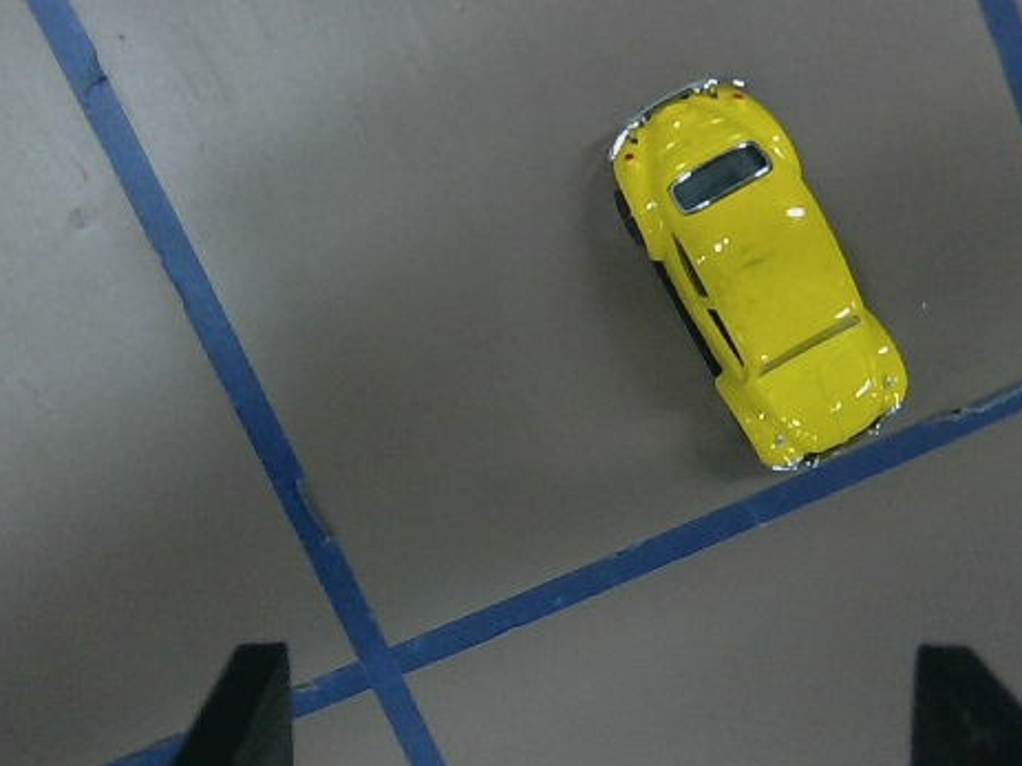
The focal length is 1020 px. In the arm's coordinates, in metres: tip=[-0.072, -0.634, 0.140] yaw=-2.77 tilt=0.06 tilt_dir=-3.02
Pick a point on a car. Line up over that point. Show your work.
Car: pixel (725, 217)
Spot straight below the gripper: (530, 437)
Error right in the picture ≈ 0.049 m
Error up in the picture ≈ 0.065 m
Picture right, in the arm's axes = (cos(yaw), sin(yaw)) = (cos(-2.77), sin(-2.77)) = (-0.932, -0.363)
Picture up, in the arm's axes = (-sin(yaw), cos(yaw)) = (0.363, -0.932)
Move = error right * picture right + error up * picture up = 0.049 * (-0.932, -0.363) + 0.065 * (0.363, -0.932) = (-0.022, -0.078) m
New position = tip + move = (-0.072, -0.634) + (-0.022, -0.078) = (-0.094, -0.712) m
Distance to move = sqrt((-0.022)^2 + (-0.078)^2) = 0.081 m
Lined up to begin with (within 0.02 m)? 0.081 >= 0.02, so no
